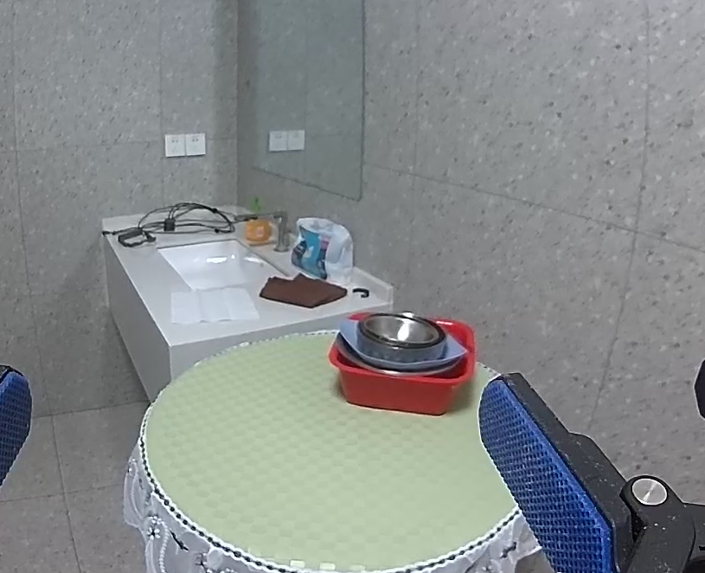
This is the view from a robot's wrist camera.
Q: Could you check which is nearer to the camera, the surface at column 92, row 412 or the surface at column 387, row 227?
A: The surface at column 387, row 227.
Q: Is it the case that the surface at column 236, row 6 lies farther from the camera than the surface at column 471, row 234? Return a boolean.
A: True
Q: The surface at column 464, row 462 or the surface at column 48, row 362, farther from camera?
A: The surface at column 48, row 362.
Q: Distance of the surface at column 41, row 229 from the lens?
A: 1.98 m.
